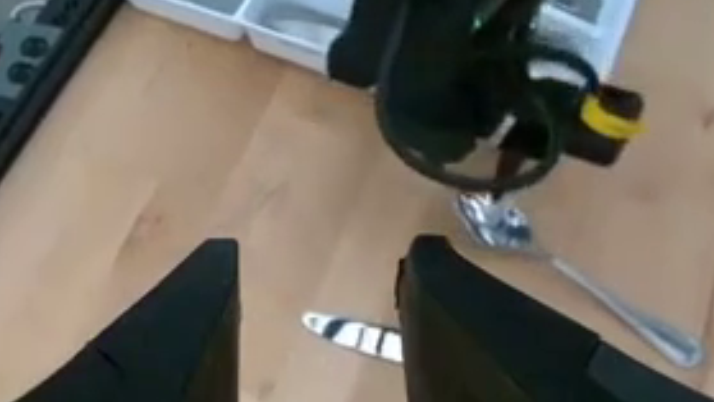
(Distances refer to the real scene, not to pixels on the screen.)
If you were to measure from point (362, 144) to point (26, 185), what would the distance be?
9.94 inches

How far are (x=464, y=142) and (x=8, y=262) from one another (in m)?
0.338

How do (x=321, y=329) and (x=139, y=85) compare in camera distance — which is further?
(x=139, y=85)

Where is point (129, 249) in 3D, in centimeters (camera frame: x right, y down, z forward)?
(-16.2, 3.4, 57.6)

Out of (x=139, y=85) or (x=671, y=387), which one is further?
(x=139, y=85)

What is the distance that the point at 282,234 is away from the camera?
58.5cm

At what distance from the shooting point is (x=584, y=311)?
0.565 m

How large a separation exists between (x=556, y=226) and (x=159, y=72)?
32.0 cm

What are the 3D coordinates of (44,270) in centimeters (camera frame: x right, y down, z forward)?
(-22.1, 4.9, 56.7)

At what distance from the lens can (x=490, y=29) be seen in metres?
0.432

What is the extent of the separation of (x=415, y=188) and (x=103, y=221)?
22.6cm

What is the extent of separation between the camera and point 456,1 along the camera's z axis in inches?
14.54

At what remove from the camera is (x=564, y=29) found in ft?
2.129

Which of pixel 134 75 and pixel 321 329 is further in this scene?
pixel 134 75

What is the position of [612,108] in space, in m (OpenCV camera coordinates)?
(0.138, -0.051, 0.472)

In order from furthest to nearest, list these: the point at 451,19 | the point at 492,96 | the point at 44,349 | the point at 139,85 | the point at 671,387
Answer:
1. the point at 139,85
2. the point at 44,349
3. the point at 492,96
4. the point at 451,19
5. the point at 671,387

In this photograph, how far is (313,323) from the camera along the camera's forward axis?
0.556m

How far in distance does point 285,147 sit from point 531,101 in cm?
20.4

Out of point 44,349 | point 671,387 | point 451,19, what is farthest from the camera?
point 44,349

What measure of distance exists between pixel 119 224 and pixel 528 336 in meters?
0.538

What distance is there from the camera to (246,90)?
63.8 centimetres

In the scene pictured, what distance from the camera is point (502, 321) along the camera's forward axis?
3.31 inches

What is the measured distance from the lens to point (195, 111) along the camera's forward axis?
2.067ft
